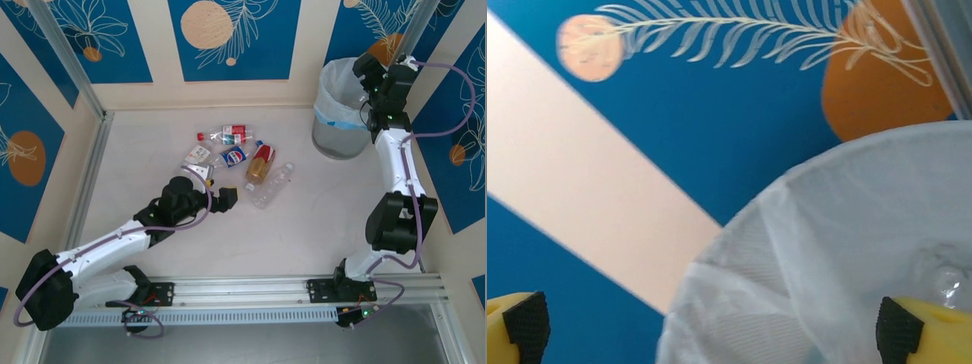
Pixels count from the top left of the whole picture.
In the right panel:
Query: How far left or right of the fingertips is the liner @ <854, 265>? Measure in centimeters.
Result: My estimate is 11.6 cm to the right.
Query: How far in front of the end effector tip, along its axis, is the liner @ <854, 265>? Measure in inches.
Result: Approximately 6.9 in.
